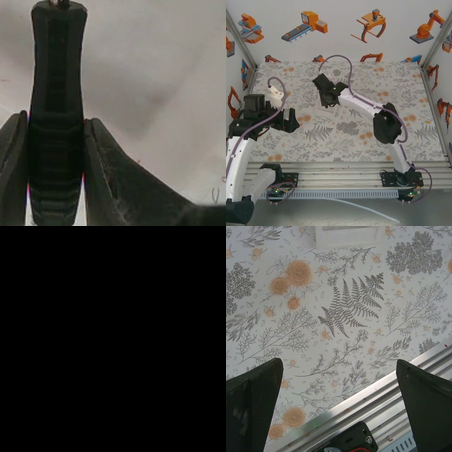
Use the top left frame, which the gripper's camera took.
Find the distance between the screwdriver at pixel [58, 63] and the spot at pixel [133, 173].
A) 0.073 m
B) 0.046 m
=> B) 0.046 m
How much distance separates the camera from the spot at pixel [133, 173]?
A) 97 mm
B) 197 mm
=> A) 97 mm
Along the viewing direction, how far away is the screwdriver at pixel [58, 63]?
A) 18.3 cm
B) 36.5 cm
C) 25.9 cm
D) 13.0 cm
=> D) 13.0 cm
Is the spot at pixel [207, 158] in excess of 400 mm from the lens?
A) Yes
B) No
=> B) No
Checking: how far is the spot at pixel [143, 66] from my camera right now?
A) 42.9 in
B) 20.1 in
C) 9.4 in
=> C) 9.4 in
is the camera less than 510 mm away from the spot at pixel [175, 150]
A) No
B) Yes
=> B) Yes
